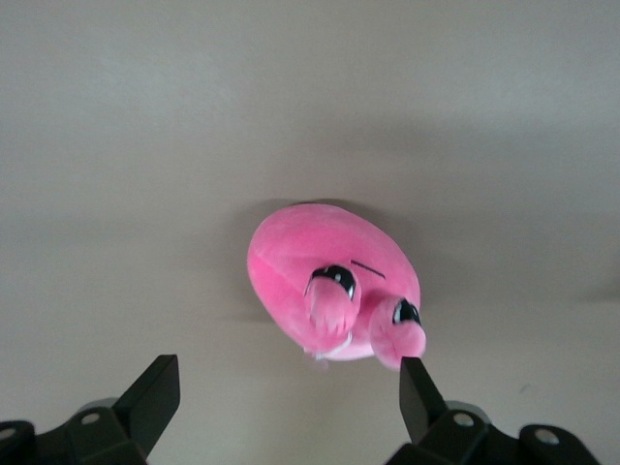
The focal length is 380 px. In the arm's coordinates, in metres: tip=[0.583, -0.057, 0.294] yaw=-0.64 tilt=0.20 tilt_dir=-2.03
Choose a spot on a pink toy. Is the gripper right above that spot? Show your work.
Pink toy: at (334, 281)
Going straight down, the gripper lands at: (293, 254)
Offset right in the image ≈ 0.031 m
Offset up in the image ≈ -0.006 m
Image right, in the arm's axes = (cos(yaw), sin(yaw)) = (cos(-0.64), sin(-0.64)) = (0.802, -0.597)
Image up, in the arm's axes = (-sin(yaw), cos(yaw)) = (0.597, 0.802)
Move = offset right · image right + offset up · image up = 0.031 · (0.802, -0.597) + (-0.006) · (0.597, 0.802) = (0.021, -0.023) m
Target = tip + move = (0.583, -0.057) + (0.021, -0.023) = (0.604, -0.080) m
Length of the move = √(0.021² + (-0.023)²) = 0.031 m
Lined up (within 0.02 m)? 0.031 ≥ 0.02, so no
